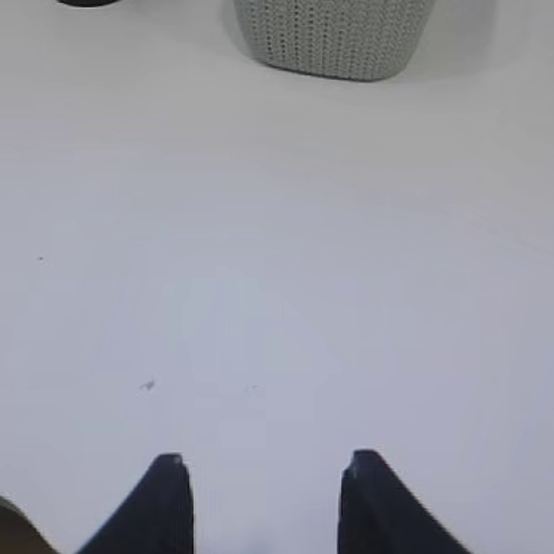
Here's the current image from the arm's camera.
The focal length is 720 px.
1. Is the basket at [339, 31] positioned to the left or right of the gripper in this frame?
From what I can see, right.
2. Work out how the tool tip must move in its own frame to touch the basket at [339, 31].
Move the gripper 6.2 cm to the right, 4.8 cm up and 43.5 cm forward.
